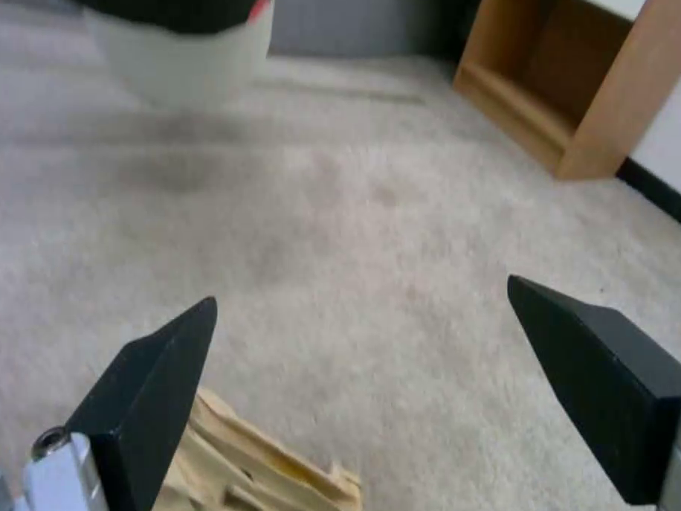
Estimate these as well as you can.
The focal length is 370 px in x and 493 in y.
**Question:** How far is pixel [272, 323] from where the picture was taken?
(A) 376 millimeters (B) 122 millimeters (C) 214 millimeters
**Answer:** A

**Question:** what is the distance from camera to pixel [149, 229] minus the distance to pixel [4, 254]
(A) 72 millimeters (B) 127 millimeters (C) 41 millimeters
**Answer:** A

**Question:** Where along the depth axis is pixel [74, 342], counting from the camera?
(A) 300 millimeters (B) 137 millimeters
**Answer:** A

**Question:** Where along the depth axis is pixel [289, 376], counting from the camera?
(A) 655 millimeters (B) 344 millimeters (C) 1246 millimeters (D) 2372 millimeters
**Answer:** B

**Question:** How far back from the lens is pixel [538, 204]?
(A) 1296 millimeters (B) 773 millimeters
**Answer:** B

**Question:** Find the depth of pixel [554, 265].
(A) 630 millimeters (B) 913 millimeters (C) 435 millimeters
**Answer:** A

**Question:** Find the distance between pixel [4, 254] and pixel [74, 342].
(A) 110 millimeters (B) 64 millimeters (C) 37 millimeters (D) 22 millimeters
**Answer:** A

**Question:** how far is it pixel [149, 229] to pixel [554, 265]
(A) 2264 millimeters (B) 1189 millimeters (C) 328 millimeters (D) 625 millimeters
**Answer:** D

